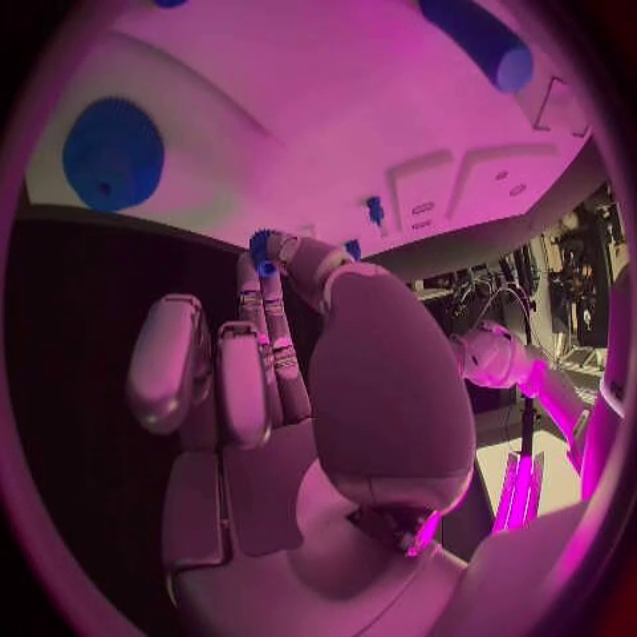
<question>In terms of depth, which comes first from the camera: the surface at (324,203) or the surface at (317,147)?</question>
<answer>the surface at (317,147)</answer>
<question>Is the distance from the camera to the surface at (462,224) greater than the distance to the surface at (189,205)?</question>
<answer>yes</answer>
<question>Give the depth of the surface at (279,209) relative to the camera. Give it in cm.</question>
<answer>14.1 cm</answer>
